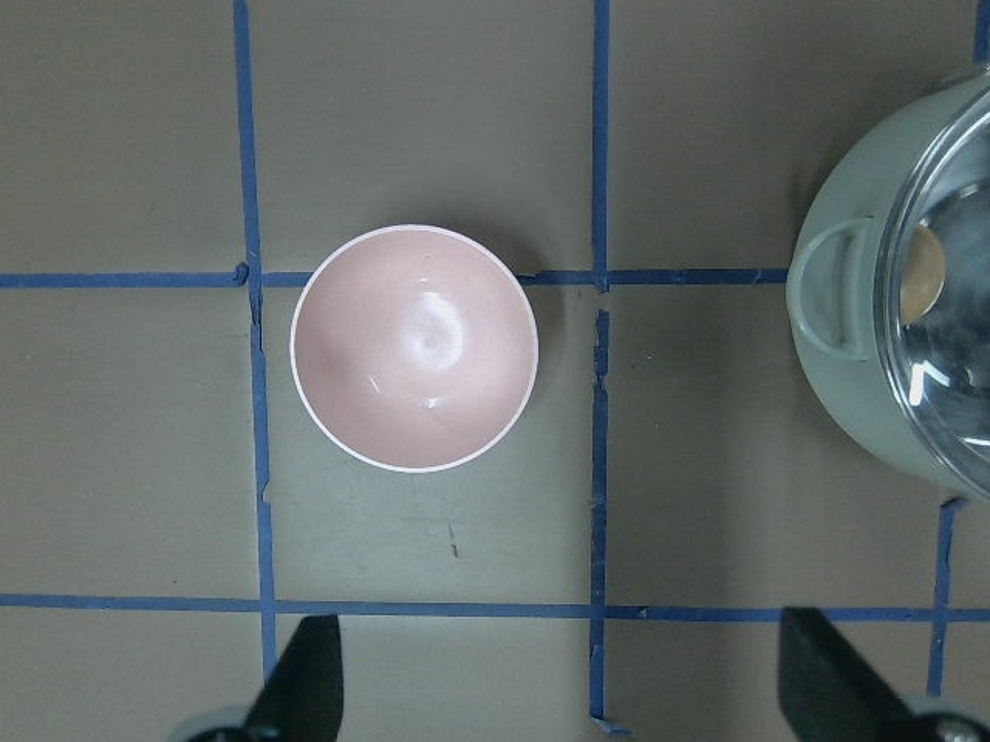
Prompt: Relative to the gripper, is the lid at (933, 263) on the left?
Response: No

